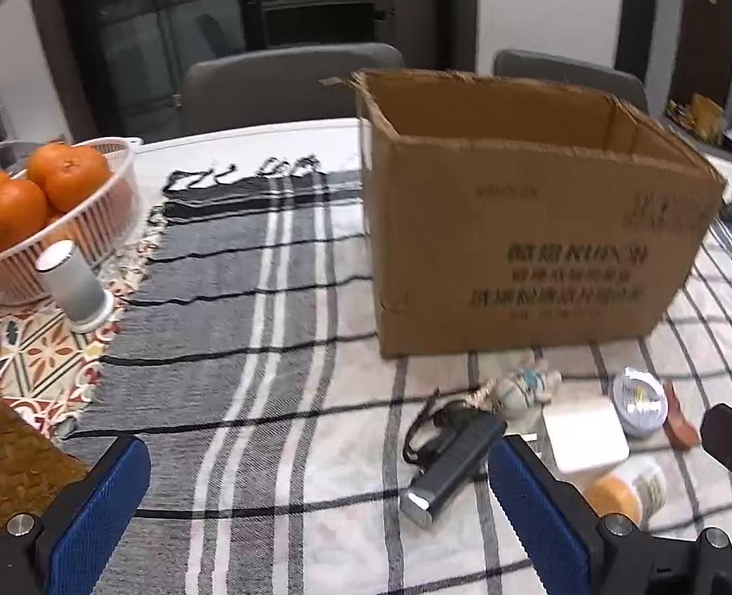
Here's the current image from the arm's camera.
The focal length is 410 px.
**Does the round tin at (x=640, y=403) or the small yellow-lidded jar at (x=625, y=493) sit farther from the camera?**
round tin

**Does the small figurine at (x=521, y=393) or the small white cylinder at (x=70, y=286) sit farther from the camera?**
small white cylinder

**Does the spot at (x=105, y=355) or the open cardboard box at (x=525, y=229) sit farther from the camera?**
spot at (x=105, y=355)

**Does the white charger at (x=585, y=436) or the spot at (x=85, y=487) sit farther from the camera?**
white charger at (x=585, y=436)

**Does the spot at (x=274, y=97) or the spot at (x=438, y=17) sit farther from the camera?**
spot at (x=438, y=17)

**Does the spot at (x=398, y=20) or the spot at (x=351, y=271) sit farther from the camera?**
spot at (x=398, y=20)

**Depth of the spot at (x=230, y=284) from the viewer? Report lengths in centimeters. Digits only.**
32.9

